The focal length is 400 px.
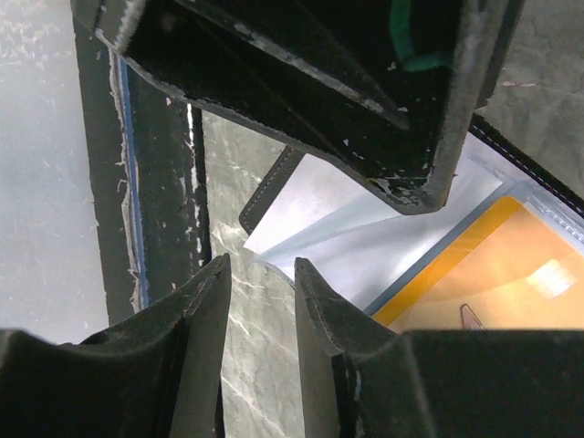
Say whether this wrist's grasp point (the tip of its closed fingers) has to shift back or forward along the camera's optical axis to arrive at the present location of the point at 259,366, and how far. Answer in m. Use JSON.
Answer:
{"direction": "forward", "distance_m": 0.078}

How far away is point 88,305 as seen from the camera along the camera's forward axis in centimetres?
33.1

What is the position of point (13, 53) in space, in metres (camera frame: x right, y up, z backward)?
(-0.254, 0.151, -0.346)

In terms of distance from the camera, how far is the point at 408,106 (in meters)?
0.07

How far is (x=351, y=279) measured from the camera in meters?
0.17

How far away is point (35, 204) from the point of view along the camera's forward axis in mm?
368

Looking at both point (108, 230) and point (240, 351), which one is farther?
point (108, 230)

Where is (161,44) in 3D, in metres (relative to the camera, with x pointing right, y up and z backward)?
(-0.024, 0.032, -0.071)

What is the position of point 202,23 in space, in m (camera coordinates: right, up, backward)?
(-0.017, 0.037, -0.074)

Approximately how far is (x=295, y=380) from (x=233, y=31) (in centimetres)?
19.2

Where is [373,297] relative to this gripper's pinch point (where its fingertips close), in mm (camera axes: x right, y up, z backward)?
(46, -15, -19)

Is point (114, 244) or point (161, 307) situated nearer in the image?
point (161, 307)

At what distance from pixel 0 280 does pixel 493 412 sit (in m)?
0.58

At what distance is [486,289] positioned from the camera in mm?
130

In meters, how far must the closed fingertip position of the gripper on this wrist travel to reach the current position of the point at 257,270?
0.07

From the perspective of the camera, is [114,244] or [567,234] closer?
[567,234]

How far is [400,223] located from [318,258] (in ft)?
0.12

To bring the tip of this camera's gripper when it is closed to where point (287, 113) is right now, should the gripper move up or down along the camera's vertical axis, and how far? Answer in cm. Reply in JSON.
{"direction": "up", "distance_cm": 4.1}

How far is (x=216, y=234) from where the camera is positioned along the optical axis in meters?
0.23

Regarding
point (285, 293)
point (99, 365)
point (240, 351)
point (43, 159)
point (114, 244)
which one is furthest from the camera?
point (43, 159)

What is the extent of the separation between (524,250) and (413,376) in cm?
10.9

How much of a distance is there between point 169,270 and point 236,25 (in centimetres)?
22.5

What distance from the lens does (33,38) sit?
31.9cm

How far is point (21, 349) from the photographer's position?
0.03 meters

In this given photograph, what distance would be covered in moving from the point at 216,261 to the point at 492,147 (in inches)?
4.06

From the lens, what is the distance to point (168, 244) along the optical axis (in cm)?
25.8

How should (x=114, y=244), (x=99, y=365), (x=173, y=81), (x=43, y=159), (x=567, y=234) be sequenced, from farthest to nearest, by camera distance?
(x=43, y=159) > (x=114, y=244) > (x=567, y=234) > (x=173, y=81) > (x=99, y=365)
